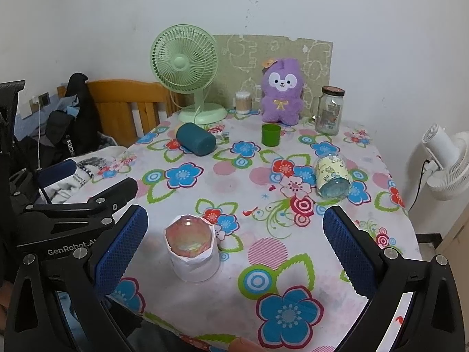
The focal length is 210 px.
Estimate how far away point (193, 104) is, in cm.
80.6
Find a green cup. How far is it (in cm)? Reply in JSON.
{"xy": [269, 131], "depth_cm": 54.4}
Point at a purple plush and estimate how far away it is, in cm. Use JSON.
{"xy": [283, 80], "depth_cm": 65.2}
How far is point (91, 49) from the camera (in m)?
0.85
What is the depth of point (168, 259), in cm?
27.4
